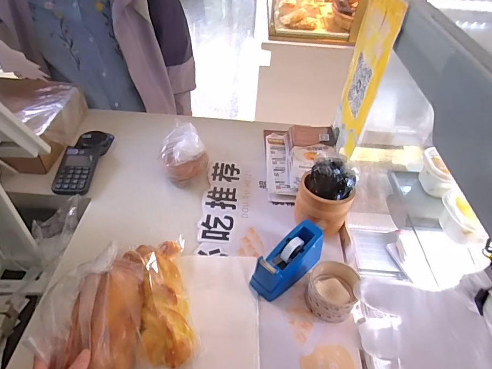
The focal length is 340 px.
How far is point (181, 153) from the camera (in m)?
0.707
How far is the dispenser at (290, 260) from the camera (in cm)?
56.6
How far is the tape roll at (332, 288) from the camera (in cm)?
55.2
